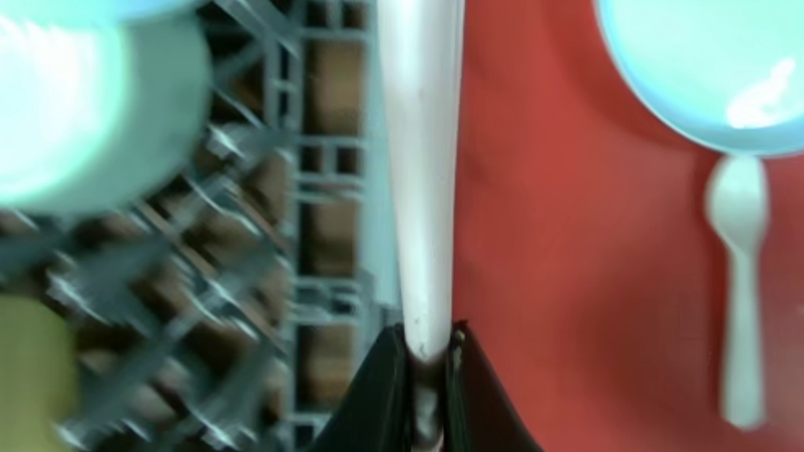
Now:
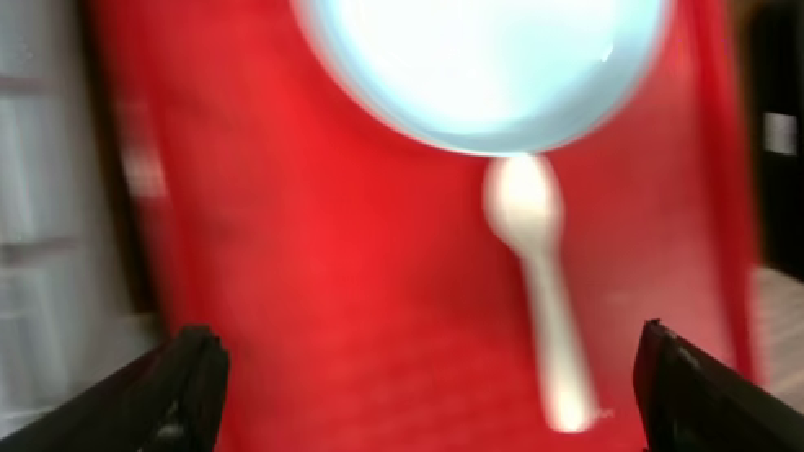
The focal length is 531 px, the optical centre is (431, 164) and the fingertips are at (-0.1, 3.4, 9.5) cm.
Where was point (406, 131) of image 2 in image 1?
[649, 107]
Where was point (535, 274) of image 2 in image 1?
[735, 270]
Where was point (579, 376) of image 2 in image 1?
[757, 374]
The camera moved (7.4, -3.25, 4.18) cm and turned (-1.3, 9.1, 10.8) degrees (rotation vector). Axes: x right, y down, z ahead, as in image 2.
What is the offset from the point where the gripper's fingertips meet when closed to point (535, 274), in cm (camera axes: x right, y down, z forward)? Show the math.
In image 1: (735, 270)
Lens distortion: small
With the camera's turn undone = (735, 270) rotated by (1.3, -9.1, -10.8) degrees = (643, 204)
Parallax in x = 643 - 535 = 108 px
Pixels from centre = 643 - 431 = 212 px
Depth = (focal length * move right - pixels from centre * move ahead) / parallax = (531 * 7.4 - 212 * 4.18) / 108 = (3929.4 - 886.16) / 108 = 3043.24 / 108 = 28.2 cm
Right of the camera = (x - centre x) * depth / focal length = (535 - 431) * 28.2 / 531 = 5.5 cm
Down from the camera = (y - centre y) * depth / focal length = (274 - 164) * 28.2 / 531 = 5.8 cm
Offset = (right, down, depth) - fingertips = (5.5, 5.8, 28.2) - (-0.1, 3.4, 9.5) = (5.6, 2.4, 18.7) cm
Between the fingers? no
